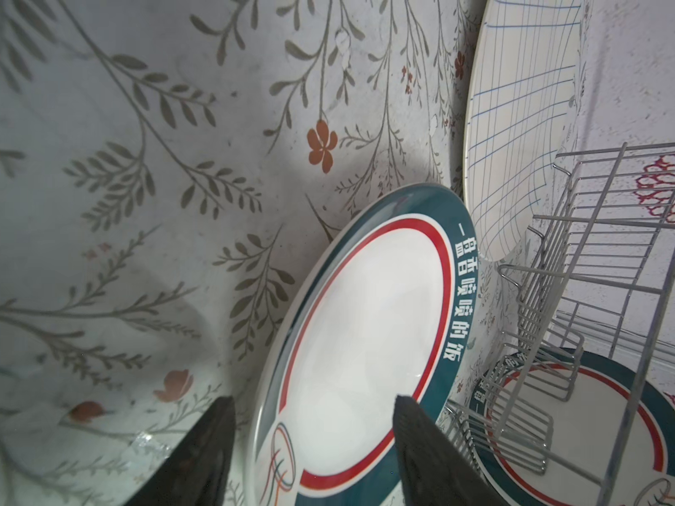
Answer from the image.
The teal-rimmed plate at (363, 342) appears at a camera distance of 16.6 cm.
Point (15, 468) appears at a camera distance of 7.0 cm.
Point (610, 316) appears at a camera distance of 79.9 cm.
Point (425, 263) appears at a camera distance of 19.0 cm.
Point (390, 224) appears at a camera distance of 14.5 cm.
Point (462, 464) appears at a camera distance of 6.8 cm.
